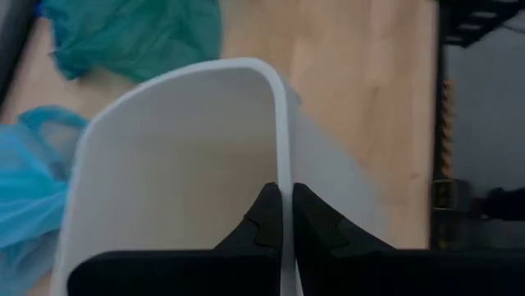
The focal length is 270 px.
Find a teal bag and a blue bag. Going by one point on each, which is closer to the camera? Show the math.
Teal bag: at (141, 38), depth ~ 40.4 cm
Blue bag: at (38, 140), depth ~ 36.5 cm
Depths: 36.5 < 40.4
Closer to the camera: blue bag
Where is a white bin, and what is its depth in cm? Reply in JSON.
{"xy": [166, 184], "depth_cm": 21.0}
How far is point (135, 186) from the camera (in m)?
0.196
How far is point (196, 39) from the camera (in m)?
0.428
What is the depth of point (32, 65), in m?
0.442
